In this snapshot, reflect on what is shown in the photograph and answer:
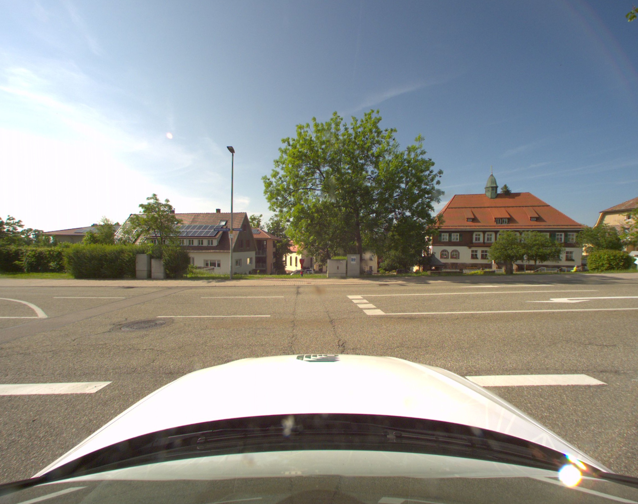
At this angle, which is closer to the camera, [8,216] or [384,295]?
[384,295]

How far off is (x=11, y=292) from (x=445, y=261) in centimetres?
6185

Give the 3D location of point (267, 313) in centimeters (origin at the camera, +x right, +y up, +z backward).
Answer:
(-144, -166, -703)

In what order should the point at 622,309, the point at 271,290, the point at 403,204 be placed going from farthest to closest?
the point at 403,204 → the point at 271,290 → the point at 622,309

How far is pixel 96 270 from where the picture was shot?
1605 centimetres

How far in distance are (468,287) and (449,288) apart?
3.01 feet

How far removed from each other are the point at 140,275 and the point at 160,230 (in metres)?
3.00

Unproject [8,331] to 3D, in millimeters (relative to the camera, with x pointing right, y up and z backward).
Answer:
(-6669, -1689, -5371)

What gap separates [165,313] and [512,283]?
15.6m

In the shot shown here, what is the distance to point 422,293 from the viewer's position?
10251mm

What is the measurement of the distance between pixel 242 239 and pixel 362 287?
33772 mm

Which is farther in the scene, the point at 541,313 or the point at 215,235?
the point at 215,235

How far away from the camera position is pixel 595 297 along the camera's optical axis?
29.9 feet

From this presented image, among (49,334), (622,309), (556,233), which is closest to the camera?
(49,334)

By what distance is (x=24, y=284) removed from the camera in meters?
15.0

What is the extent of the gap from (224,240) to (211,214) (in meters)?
7.23

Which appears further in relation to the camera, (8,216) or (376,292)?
(8,216)

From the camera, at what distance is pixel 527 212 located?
5561 cm

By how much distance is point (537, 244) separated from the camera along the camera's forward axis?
149 feet

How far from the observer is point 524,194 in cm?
5899

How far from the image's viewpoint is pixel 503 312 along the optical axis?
6988 mm

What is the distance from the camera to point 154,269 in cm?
1551

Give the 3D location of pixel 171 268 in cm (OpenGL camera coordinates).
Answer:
(-909, -99, -1564)
